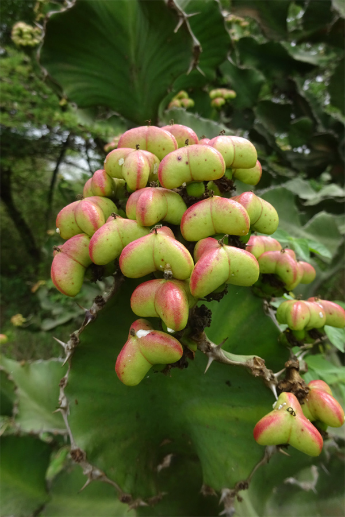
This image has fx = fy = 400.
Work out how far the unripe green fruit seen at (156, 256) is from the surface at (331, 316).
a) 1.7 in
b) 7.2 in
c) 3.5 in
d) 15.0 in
c
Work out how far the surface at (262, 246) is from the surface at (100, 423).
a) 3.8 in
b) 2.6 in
a
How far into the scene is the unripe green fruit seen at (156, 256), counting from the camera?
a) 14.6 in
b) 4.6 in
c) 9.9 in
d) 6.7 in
b
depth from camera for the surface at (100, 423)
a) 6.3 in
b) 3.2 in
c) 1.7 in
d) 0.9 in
a
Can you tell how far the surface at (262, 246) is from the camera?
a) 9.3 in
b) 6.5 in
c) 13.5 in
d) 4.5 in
b
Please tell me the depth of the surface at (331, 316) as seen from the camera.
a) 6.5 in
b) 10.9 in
a
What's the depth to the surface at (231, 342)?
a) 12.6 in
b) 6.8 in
b
